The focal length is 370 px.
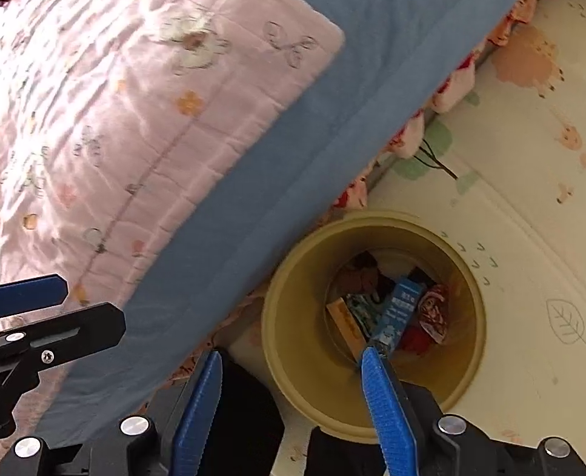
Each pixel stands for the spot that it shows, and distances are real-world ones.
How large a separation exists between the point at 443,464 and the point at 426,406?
19mm

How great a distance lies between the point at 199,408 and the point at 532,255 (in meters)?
0.701

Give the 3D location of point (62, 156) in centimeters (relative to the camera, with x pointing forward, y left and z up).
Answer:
(26.4, 19.3, 7.2)

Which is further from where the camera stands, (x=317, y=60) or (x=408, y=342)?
(x=408, y=342)

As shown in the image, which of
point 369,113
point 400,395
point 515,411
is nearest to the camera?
point 400,395

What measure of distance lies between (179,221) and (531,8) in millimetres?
698

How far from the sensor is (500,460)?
61 mm

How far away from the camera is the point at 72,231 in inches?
10.47

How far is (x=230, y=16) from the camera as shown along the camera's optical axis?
0.739 feet

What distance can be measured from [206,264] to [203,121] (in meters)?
0.176

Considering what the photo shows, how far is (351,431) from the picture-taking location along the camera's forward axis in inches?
16.83

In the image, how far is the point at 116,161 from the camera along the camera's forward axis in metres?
0.252

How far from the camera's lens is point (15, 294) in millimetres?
166

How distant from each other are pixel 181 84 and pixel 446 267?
0.428 metres

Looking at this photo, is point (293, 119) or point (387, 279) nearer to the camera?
point (293, 119)

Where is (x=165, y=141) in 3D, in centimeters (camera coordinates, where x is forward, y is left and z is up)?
(24.9, 9.1, 7.0)

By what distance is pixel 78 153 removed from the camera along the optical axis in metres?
0.259

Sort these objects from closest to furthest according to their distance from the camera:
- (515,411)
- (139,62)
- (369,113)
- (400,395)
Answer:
(400,395), (139,62), (369,113), (515,411)

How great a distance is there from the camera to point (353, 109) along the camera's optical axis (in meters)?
0.359

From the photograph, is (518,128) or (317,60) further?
(518,128)

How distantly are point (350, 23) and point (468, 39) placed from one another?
24.7cm

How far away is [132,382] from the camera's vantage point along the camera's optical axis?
19.06 inches

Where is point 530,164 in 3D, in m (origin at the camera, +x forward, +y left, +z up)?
(0.610, -0.462, 0.150)
